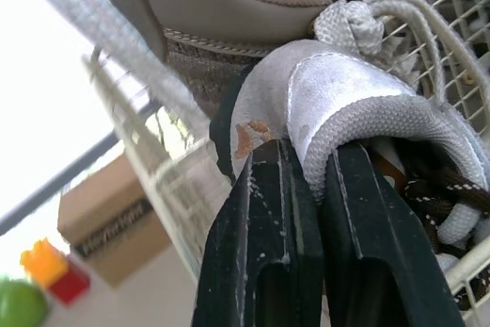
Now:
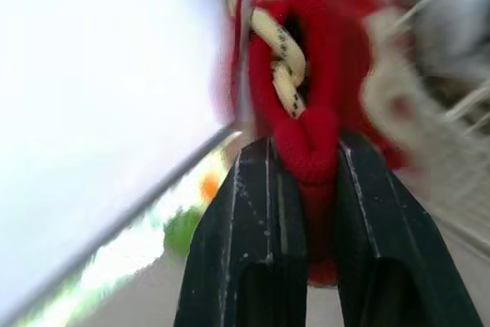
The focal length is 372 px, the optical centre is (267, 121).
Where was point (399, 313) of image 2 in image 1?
on the gripper
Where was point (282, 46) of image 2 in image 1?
moved
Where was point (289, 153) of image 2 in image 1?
on the gripper
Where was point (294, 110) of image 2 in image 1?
moved
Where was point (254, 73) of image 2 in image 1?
moved
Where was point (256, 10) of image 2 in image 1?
moved
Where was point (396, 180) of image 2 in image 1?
on the gripper
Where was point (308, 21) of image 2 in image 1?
moved
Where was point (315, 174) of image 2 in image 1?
moved
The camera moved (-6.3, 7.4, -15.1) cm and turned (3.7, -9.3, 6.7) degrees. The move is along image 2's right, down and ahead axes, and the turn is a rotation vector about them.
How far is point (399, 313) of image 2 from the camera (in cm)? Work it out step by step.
Match in image 1: it moves with the camera, so can't triangulate
Depth by eye ≈ 6.1 cm
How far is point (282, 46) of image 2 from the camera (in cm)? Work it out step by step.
Match in image 1: it moved, so can't triangulate
Depth by eye ≈ 8.7 cm
